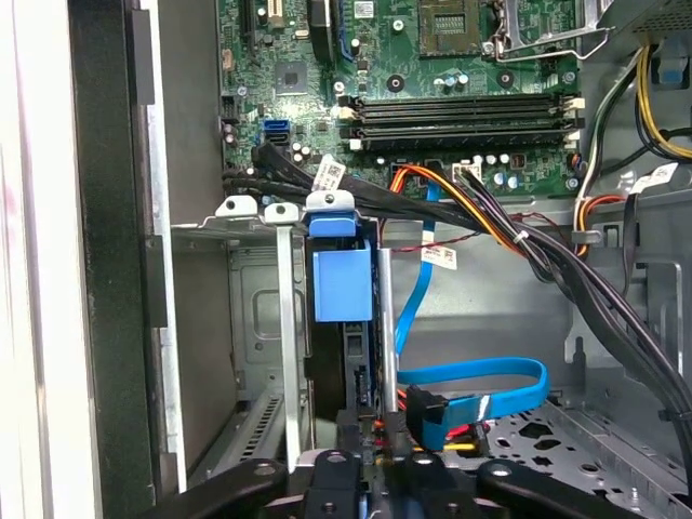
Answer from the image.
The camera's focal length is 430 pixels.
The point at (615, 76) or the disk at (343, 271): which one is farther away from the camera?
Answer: point at (615, 76)
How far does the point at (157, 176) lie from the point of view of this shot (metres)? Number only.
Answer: 0.148
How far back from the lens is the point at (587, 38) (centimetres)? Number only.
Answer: 27.6
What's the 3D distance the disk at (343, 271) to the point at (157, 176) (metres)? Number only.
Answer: 0.073
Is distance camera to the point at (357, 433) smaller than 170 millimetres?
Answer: yes
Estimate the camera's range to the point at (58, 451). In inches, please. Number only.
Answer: 5.7
